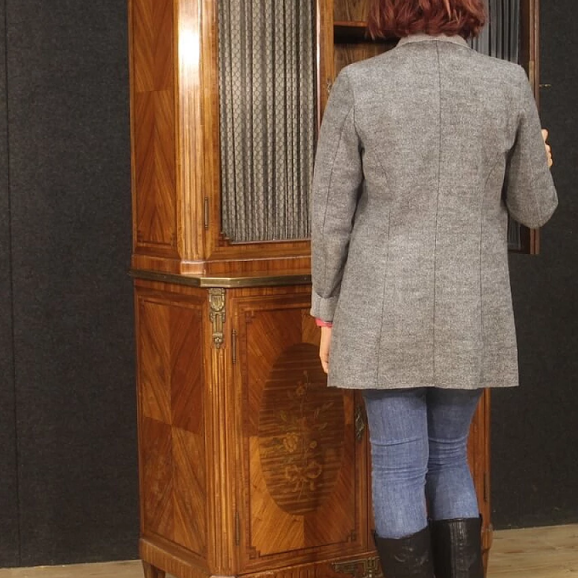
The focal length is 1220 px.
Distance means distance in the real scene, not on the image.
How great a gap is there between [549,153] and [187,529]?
1400 mm

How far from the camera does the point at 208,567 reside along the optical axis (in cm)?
324

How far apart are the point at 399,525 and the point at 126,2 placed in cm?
199

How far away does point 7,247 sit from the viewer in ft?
12.9

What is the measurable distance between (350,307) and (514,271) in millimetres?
1693

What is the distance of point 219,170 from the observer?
3226 mm

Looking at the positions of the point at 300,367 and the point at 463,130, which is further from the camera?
the point at 300,367

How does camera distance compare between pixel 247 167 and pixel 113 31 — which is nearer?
pixel 247 167

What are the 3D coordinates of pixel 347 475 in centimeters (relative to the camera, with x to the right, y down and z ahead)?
(16, 52, 341)

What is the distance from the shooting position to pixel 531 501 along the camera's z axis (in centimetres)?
448

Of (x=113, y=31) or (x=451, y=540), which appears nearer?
(x=451, y=540)

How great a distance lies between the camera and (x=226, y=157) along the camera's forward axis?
325 centimetres

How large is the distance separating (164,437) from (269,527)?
1.32 ft

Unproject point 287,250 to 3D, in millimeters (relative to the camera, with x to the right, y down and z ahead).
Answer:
(-4, -104, 3327)

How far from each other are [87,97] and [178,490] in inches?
53.5

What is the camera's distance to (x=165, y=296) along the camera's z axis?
3.38 metres

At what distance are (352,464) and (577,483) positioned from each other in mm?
1451

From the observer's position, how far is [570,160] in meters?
4.42

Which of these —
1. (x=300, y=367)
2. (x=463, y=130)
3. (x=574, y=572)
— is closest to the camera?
(x=463, y=130)

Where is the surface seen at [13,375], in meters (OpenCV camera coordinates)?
(-0.89, 0.28, 3.98)

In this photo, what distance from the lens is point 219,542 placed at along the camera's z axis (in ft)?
10.6

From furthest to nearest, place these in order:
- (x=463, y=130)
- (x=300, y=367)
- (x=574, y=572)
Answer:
1. (x=574, y=572)
2. (x=300, y=367)
3. (x=463, y=130)

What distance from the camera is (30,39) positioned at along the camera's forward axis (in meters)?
3.91
